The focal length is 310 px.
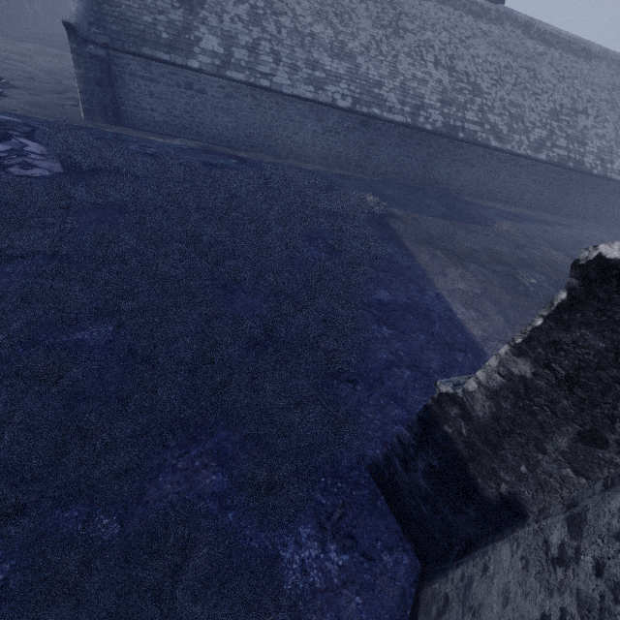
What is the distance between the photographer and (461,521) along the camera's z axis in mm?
3379

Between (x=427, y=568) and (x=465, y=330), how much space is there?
5811 millimetres

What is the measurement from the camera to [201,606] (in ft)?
10.1

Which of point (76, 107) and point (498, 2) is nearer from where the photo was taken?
point (76, 107)

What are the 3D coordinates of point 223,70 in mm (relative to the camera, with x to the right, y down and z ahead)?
(-3765, -10411, 13461)

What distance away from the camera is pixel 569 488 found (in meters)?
2.43

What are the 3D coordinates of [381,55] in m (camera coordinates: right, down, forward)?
(3.61, -12.89, 15.71)

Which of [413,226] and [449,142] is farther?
[449,142]

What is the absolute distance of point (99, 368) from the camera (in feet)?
16.5

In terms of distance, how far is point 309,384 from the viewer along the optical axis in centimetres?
527

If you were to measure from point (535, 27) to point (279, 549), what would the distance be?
1151 inches

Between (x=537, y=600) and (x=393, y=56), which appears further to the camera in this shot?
(x=393, y=56)

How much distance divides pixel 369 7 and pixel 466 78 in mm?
6371

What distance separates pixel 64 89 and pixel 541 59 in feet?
90.6

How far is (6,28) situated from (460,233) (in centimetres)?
3587

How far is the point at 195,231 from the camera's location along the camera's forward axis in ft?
27.9

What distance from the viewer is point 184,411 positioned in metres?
4.64

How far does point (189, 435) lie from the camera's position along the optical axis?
4.58 meters

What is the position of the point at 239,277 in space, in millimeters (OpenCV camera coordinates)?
(-1669, -771, 7367)

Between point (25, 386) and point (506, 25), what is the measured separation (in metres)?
28.0

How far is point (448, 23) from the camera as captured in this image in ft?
56.8

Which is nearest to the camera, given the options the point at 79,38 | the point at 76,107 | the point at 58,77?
the point at 79,38

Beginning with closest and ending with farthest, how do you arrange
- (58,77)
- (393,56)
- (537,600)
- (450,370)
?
(537,600) → (450,370) → (393,56) → (58,77)
